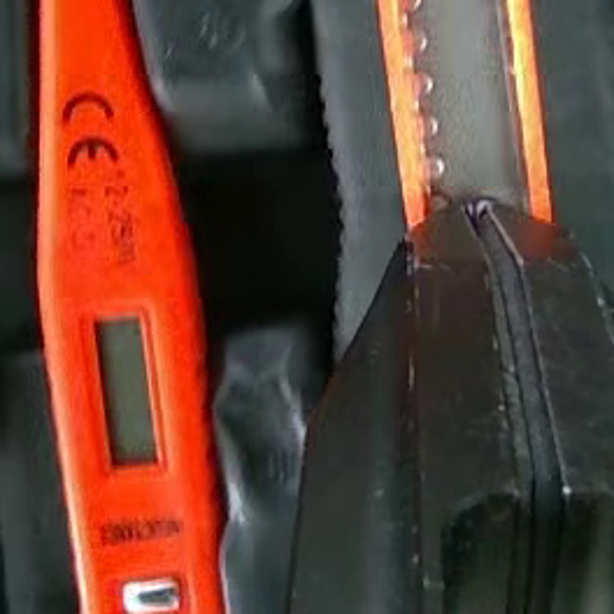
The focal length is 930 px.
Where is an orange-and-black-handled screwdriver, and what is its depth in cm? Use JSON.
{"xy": [119, 301], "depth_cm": 10.2}
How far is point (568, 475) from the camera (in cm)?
6.0
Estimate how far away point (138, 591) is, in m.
0.103
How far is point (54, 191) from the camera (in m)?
0.101
